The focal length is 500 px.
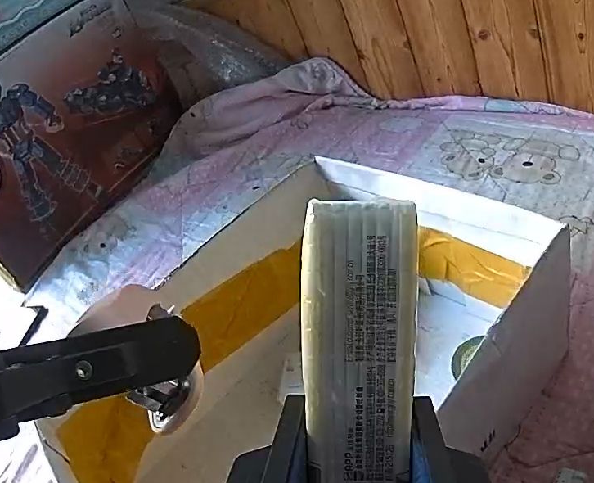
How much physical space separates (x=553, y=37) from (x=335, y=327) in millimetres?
543

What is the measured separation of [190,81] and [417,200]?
2.035 feet

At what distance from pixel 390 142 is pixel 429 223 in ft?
0.985

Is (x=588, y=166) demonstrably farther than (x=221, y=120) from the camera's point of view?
No

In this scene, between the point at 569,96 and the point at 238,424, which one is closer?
the point at 238,424

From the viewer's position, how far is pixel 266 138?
2.405 feet

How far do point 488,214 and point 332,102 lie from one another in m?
0.499

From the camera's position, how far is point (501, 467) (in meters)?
0.278

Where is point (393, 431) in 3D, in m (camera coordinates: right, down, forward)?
(0.020, 0.040, 0.100)

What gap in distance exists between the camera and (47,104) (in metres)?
0.728

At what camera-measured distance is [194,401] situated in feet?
0.507

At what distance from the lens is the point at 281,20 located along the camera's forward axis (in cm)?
73.3

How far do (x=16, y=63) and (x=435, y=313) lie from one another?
0.713 meters

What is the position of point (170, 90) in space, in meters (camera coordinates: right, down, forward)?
(-0.238, -0.281, 0.890)

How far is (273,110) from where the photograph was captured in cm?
75.5

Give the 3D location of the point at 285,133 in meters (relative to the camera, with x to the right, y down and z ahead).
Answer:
(-0.019, -0.160, 0.737)

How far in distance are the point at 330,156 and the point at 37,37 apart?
519mm

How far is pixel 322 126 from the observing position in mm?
723

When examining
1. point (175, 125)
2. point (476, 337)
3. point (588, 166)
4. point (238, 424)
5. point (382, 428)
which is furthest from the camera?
point (175, 125)

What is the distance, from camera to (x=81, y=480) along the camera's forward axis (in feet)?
0.961

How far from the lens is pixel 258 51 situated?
773 mm

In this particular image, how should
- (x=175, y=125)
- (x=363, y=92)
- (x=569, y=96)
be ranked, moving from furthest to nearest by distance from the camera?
1. (x=175, y=125)
2. (x=363, y=92)
3. (x=569, y=96)

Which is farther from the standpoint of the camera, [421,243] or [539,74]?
[539,74]
